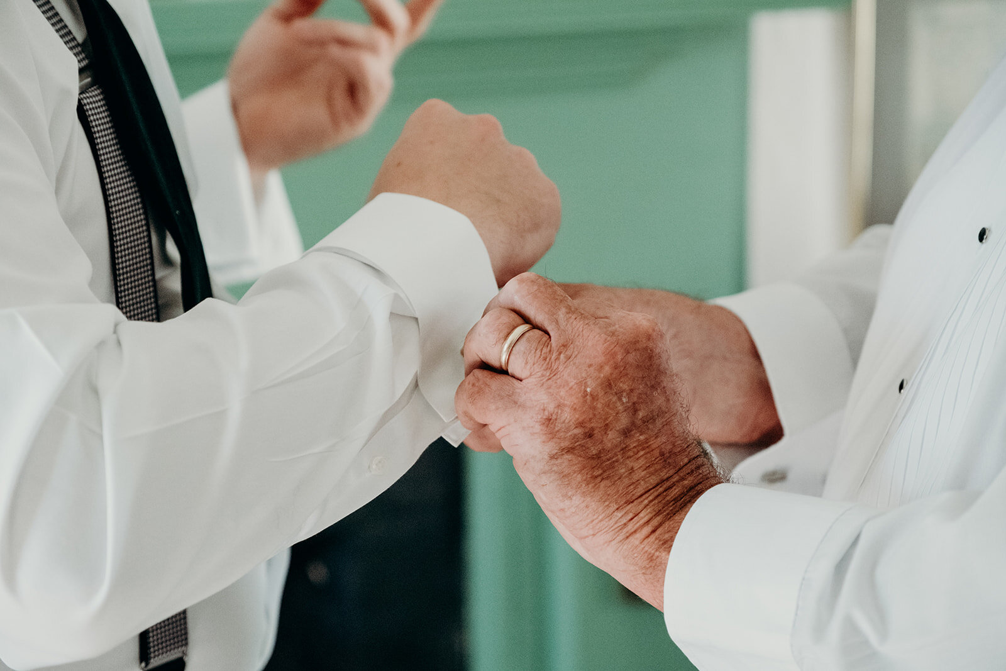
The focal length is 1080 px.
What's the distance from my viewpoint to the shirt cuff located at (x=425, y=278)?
Close to 39.5 centimeters.
